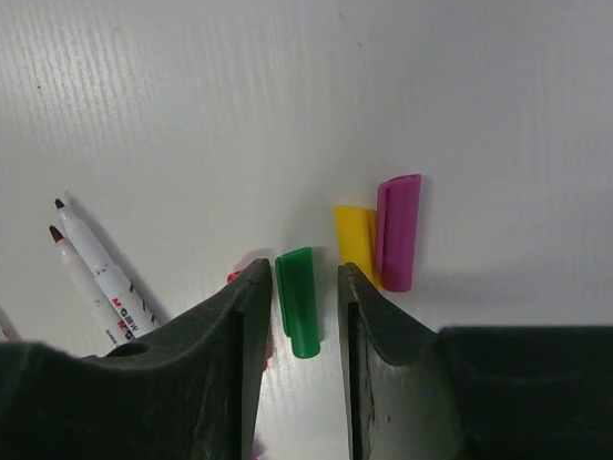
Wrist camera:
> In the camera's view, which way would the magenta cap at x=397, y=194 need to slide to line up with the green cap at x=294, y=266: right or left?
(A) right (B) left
B
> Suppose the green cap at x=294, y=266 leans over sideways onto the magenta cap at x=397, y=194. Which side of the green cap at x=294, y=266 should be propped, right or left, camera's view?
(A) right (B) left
A
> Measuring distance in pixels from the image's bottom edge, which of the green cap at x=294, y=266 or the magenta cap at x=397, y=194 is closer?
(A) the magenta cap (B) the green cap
B
